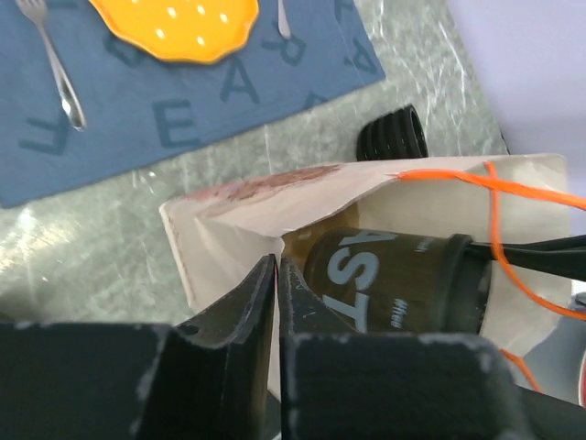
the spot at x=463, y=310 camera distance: 17 cm
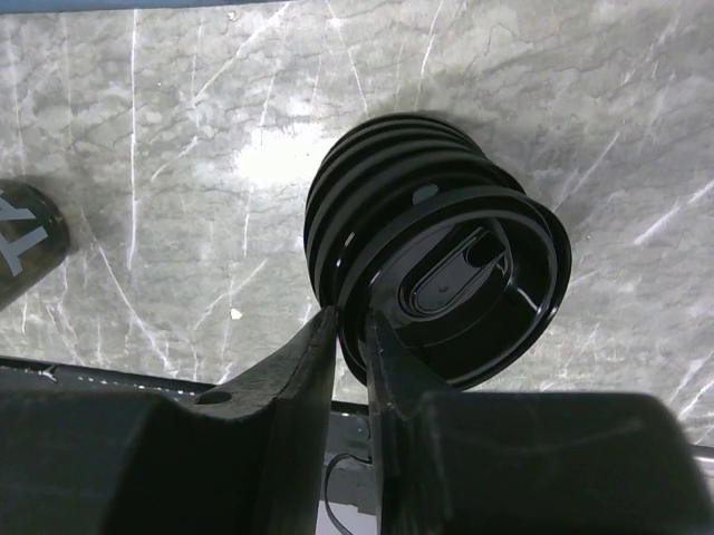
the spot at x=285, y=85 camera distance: 22 cm
